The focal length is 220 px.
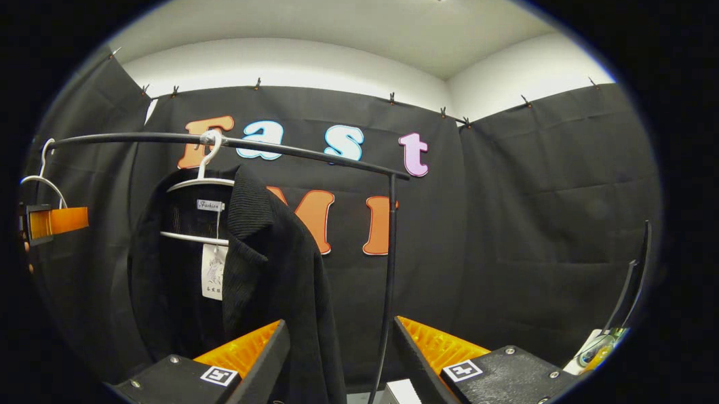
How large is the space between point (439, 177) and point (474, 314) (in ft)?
3.333

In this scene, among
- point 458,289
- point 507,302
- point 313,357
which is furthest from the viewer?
point 458,289

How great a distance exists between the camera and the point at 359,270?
1.032 metres

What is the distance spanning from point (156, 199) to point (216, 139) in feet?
0.555

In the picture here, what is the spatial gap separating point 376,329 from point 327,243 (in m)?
0.608

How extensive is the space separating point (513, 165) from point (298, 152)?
141.0 cm

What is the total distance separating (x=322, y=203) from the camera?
1.047 m

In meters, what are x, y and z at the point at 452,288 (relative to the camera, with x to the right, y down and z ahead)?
(0.595, 0.586, 1.158)

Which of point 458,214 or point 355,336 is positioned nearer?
point 355,336

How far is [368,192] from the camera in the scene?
115.6cm

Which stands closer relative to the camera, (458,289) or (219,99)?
(219,99)

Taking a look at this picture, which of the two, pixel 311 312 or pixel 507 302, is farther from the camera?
pixel 507 302

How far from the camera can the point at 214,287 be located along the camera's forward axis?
0.271 m

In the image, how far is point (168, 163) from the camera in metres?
0.757

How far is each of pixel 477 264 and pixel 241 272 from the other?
52.74 inches

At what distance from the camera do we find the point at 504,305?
88.7cm

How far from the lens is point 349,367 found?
2.926 feet

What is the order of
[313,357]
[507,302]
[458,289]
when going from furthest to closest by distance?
[458,289] → [507,302] → [313,357]

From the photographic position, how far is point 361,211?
1111 millimetres

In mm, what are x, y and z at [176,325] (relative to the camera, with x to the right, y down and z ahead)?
(-340, 258, 227)

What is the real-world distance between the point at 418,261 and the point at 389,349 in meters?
0.624

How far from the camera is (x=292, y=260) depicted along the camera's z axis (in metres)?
0.247

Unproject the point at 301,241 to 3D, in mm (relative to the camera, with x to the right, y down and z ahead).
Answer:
(-71, 55, 257)
